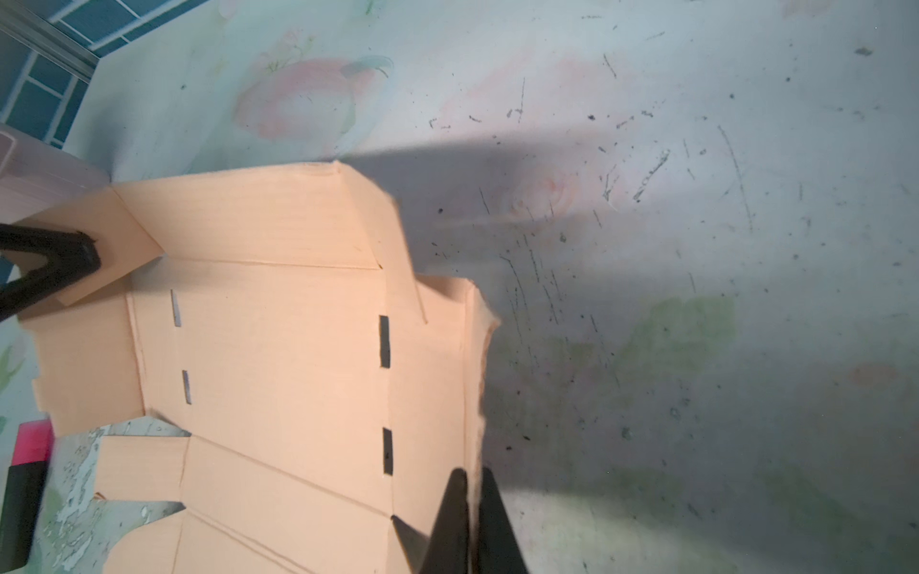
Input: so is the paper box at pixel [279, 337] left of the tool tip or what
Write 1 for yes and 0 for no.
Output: 1
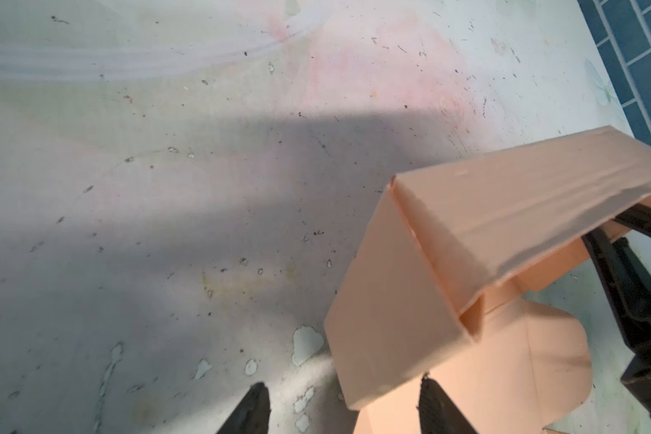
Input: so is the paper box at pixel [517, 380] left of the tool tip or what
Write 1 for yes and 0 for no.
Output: 0
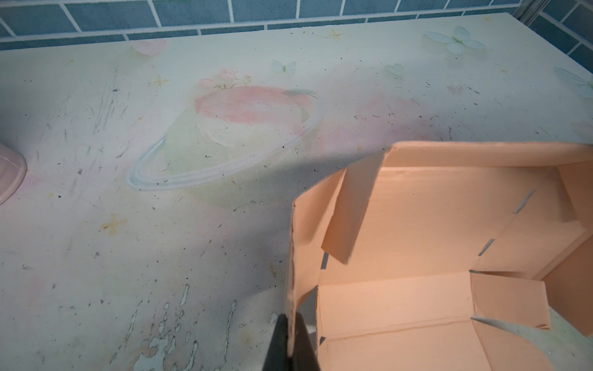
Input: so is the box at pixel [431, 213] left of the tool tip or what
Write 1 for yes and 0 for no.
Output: 0
